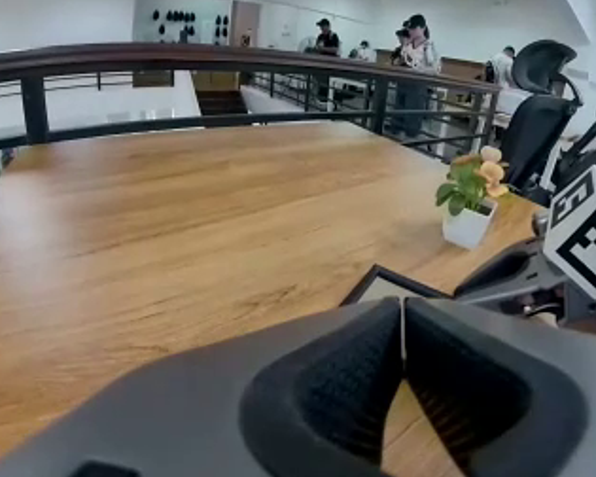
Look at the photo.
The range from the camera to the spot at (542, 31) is 103.8 in.
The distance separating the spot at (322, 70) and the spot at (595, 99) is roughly 198.3 in.
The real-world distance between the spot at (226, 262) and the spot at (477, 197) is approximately 13.3 in.
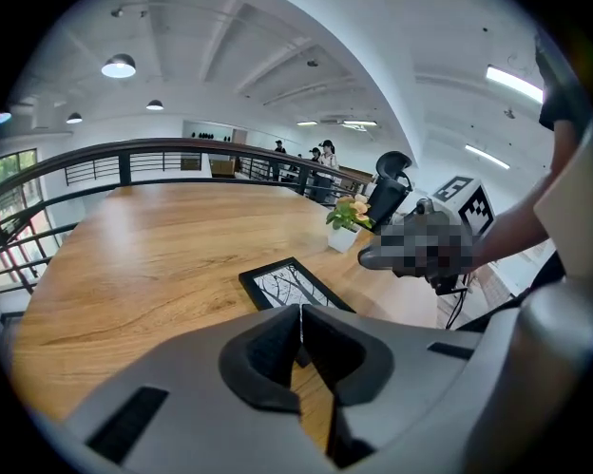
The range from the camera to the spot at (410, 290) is 11.4 in.
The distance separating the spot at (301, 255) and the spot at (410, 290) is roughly 11.3 in.
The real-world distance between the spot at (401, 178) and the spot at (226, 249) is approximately 38.4 in.
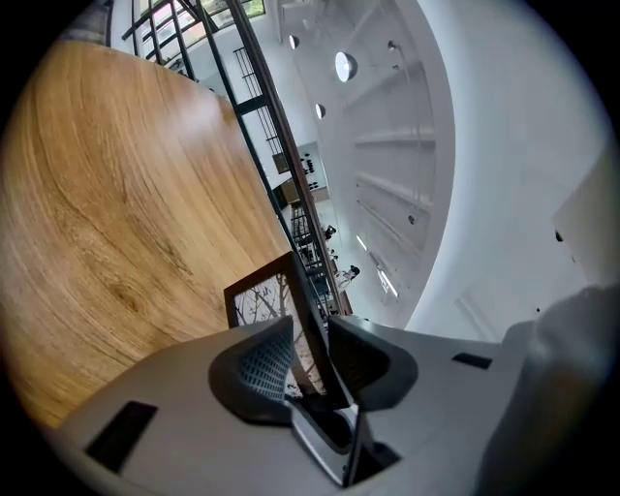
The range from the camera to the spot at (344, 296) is 209.3 in.
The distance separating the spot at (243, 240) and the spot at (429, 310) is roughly 134.1 in.
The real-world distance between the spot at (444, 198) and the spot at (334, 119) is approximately 195.5 in.
